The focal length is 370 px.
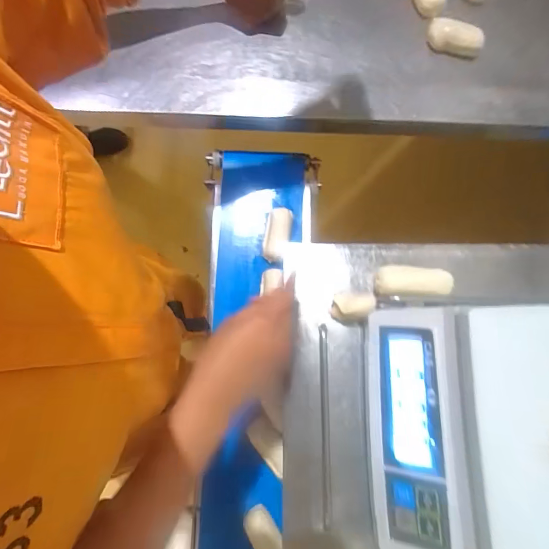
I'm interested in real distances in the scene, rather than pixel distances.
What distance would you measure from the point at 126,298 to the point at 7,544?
139 millimetres

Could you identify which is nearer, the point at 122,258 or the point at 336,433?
the point at 122,258

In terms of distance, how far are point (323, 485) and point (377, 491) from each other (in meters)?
0.061

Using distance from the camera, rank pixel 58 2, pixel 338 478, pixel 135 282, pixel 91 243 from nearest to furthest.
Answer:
pixel 91 243 → pixel 135 282 → pixel 58 2 → pixel 338 478

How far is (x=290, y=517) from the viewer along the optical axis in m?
0.427

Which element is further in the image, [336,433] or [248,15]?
[248,15]

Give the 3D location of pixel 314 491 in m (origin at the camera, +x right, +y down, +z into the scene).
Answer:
(0.044, 0.238, 0.426)

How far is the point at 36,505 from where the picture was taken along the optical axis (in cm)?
20.1

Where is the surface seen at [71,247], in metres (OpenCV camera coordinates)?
(-0.123, -0.017, 0.224)

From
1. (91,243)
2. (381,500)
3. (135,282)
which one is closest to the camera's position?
(91,243)

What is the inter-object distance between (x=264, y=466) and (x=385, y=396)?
278 mm

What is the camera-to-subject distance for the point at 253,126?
0.638 meters

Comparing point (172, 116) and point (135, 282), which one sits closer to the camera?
point (135, 282)

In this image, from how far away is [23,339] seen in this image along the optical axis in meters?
0.192

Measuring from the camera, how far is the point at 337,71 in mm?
591

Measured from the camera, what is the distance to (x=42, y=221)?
212mm

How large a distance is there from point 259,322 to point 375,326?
0.536ft

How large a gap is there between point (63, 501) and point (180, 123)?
1.939 feet

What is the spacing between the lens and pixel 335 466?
0.428 meters

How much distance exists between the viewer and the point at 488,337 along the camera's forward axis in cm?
37.7

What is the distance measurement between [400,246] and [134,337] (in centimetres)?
35.4

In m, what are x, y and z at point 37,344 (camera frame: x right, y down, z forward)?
(-0.126, 0.037, 0.198)

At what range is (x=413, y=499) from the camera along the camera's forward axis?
1.206 ft
